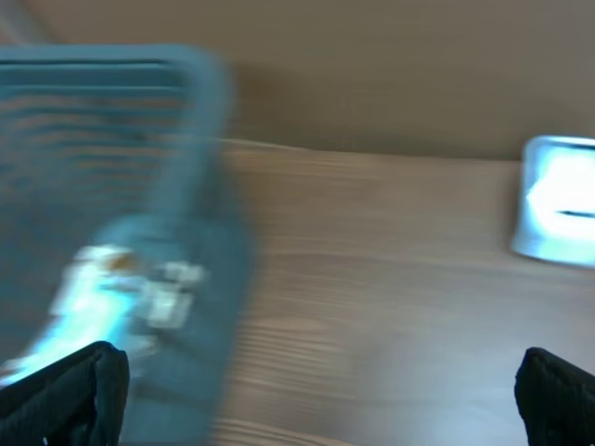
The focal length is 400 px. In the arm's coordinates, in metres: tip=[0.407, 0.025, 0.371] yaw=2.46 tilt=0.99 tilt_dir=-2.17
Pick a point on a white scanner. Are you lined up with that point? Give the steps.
White scanner: at (581, 202)
Where the gripper would land if lowered straight down: (358, 435)
Gap right in the picture ≈ 0.254 m
Gap up in the picture ≈ 0.222 m
Picture right, in the arm's axes = (cos(yaw), sin(yaw)) = (cos(2.46), sin(2.46)) = (-0.777, 0.630)
Picture up, in the arm's axes = (-sin(yaw), cos(yaw)) = (-0.630, -0.777)
Move = gap right × picture right + gap up × picture up = 0.254 × (-0.777, 0.630) + 0.222 × (-0.630, -0.777) = (-0.337, -0.012) m
New position = tip + move = (0.407, 0.025) + (-0.337, -0.012) = (0.070, 0.013) m
Length of the move = √((-0.337)² + (-0.012)²) = 0.337 m
Lined up (within 0.02 m)? 0.337 ≥ 0.02, so no
